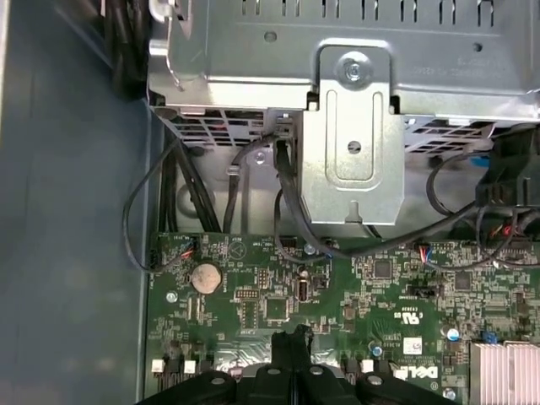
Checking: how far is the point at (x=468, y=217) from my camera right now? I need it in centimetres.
Somewhere near 23.7 cm.
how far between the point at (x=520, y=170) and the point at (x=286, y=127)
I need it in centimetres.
I get 12.1 cm.
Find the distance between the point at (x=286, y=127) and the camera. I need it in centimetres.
It's roughly 18.2 cm from the lens.
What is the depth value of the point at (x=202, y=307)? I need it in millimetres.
The camera is 231 mm from the point at (x=202, y=307).
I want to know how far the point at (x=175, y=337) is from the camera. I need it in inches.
9.0 in.
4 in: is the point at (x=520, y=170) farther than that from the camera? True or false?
True
